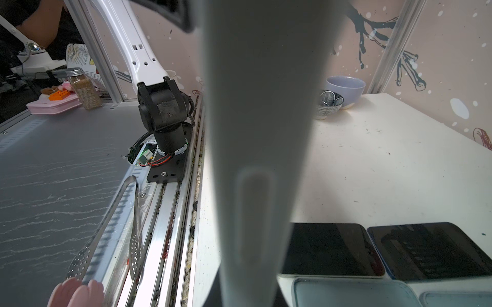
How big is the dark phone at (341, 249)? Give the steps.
Real size ≈ 12.5 cm
Edges: (288, 248), (375, 250)
Size in the image = √((375 - 288)² + (250 - 248)²) = 87 px
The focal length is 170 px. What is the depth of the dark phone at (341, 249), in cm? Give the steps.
Distance = focal length · real size / size in the image = 170 · 12.5 / 87 = 24.4 cm
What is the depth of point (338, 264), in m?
0.23
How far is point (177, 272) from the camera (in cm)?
23.9
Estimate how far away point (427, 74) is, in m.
0.56
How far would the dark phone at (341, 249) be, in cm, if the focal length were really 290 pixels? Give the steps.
Distance = focal length · real size / size in the image = 290 · 12.5 / 87 = 41.7 cm
